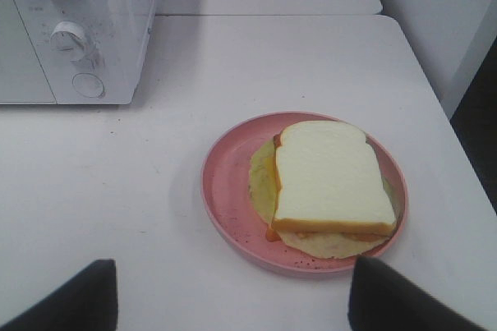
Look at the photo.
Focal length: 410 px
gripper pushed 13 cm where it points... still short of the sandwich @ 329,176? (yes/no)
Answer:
yes
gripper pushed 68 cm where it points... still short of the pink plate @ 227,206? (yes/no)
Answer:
no
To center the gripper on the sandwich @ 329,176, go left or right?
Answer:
right
